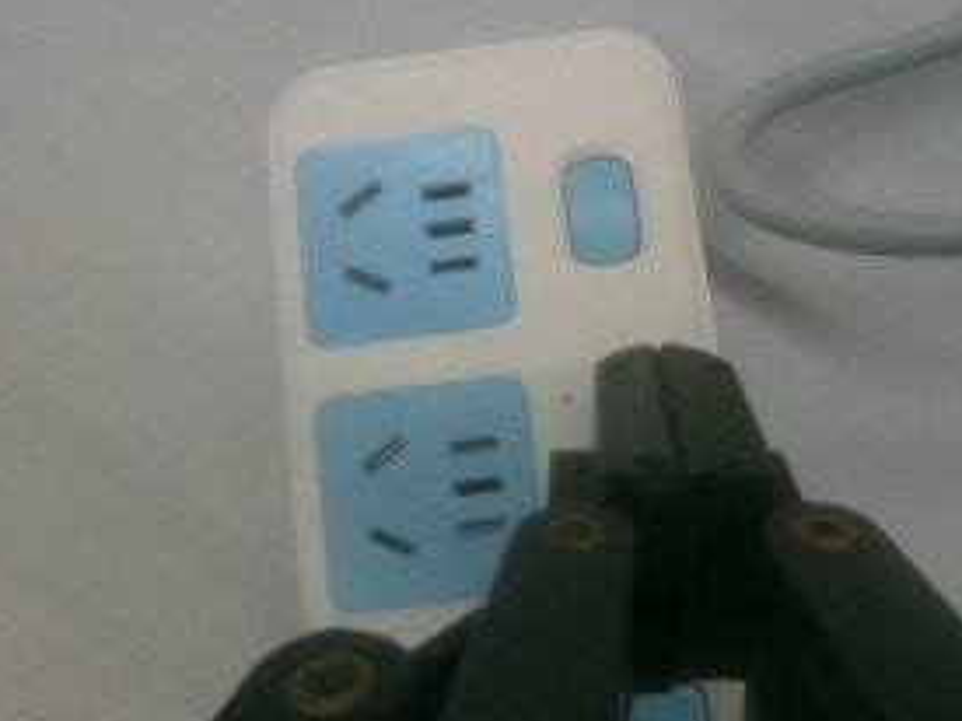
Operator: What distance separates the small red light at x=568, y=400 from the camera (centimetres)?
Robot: Estimated at 12 centimetres.
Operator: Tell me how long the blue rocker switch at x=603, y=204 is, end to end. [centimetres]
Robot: Around 2 centimetres long.
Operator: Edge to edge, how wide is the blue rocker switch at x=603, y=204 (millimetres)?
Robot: Roughly 11 millimetres.
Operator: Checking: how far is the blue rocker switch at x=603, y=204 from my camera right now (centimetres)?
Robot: 13 centimetres.
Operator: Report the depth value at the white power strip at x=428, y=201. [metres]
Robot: 0.13 metres.
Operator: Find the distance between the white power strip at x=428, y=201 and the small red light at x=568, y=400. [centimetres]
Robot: I get 4 centimetres.
